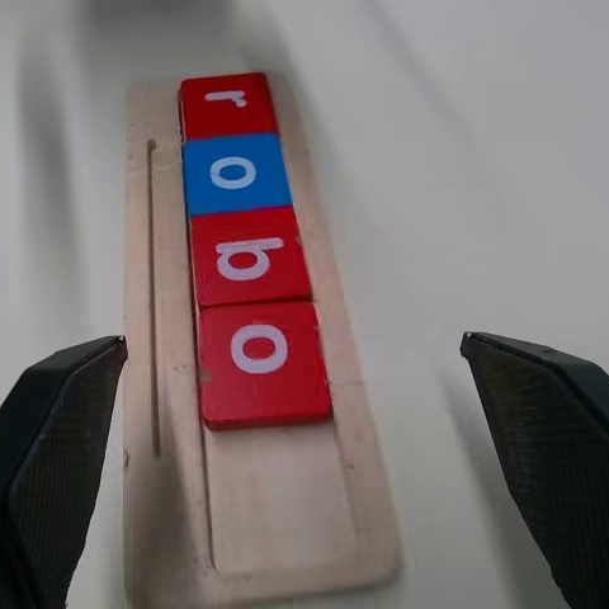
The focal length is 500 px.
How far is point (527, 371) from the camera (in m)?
0.082
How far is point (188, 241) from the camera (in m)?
0.152
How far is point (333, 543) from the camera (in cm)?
11.6
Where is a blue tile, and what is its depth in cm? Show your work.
Pixel: (234, 174)
Edge pixels: (184, 178), (285, 169)
Size in the image = sqrt((285 - 184)**2 + (178 - 169)**2) = 101 px
Physical size ~ 3.2 cm
Distance from the camera = focal length * physical size / size in the image = 500 * 3.2 / 101 = 15.8 cm
